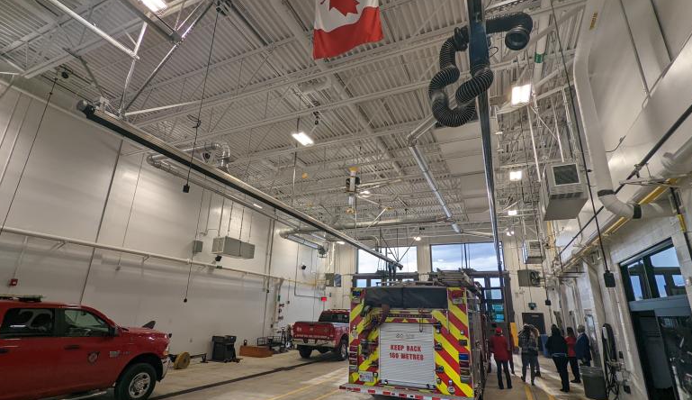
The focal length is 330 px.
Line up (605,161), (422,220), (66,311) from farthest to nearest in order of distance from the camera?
1. (422,220)
2. (66,311)
3. (605,161)

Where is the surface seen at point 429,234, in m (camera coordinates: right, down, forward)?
(4.97, 2.06, 19.73)

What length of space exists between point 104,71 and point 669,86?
9769 millimetres

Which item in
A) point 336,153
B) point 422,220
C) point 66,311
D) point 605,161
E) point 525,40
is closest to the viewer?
point 525,40

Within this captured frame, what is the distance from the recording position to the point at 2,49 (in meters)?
6.71

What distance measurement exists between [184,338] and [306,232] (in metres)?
6.57

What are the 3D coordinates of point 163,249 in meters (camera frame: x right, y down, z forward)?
(-5.87, 1.58, 10.66)

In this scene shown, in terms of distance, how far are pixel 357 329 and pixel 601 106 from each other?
5.98 m

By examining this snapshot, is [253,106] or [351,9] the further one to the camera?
[253,106]

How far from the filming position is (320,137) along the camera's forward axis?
1013 cm

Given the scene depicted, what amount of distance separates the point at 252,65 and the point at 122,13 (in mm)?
2331

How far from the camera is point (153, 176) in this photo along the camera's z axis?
10.6 m

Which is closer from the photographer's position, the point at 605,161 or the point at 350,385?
the point at 605,161

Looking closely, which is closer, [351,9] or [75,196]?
[351,9]

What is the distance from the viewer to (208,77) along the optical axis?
7.44m

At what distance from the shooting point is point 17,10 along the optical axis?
5.81 metres

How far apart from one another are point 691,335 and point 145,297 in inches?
463

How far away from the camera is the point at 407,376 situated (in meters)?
5.45

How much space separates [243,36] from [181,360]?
352 inches

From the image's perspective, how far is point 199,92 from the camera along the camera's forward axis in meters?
8.04

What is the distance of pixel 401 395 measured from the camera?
5244 millimetres

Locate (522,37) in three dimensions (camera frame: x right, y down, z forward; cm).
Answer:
(188, -173, 353)

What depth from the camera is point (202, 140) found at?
9592mm
